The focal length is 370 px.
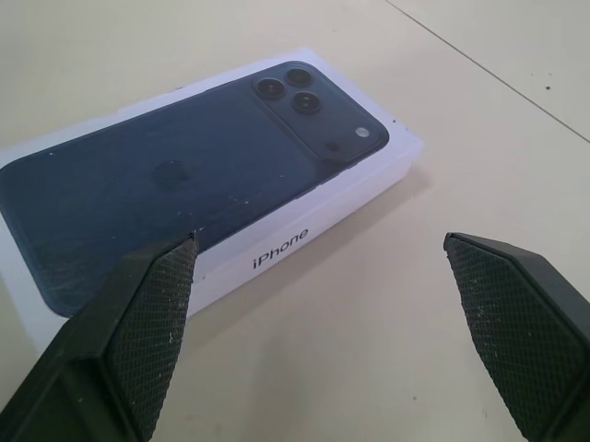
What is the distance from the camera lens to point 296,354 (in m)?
0.134

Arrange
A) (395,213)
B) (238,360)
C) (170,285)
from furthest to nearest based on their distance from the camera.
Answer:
(395,213)
(238,360)
(170,285)

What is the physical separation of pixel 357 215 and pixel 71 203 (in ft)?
0.393

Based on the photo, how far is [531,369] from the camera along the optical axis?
6.7cm

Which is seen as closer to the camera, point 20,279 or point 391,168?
point 20,279

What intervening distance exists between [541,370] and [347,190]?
0.318 ft

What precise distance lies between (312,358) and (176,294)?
0.069 metres

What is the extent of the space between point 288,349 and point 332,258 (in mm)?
45

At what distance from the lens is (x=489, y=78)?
0.824 feet

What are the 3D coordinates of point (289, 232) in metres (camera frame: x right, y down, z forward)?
(0.000, 0.004, 0.140)

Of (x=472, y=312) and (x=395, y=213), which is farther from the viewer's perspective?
(x=395, y=213)

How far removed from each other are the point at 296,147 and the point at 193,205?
0.169 feet

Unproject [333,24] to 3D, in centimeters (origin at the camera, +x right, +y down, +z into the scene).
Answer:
(3.2, -14.6, 26.7)

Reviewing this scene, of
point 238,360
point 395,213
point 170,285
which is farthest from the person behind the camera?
point 395,213

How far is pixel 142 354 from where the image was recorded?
6.6 cm

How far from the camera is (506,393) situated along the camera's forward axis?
0.074m

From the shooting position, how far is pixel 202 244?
0.126 metres

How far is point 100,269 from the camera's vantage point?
4.59 inches

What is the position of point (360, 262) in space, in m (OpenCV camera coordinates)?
(0.031, 0.018, 0.160)

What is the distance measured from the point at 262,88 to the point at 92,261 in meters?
0.109

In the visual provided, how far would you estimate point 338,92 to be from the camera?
0.599 ft

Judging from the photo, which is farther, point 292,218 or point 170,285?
point 292,218

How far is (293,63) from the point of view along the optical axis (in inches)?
7.52
